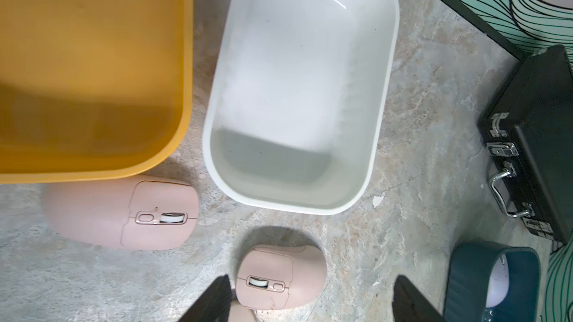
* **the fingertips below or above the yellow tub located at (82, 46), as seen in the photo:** below
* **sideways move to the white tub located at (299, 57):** left: 1.3 cm
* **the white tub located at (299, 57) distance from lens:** 27.0 cm
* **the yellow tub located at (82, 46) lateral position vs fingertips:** left: 18.6 cm
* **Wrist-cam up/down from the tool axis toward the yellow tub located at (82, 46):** up
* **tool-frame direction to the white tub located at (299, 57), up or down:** up
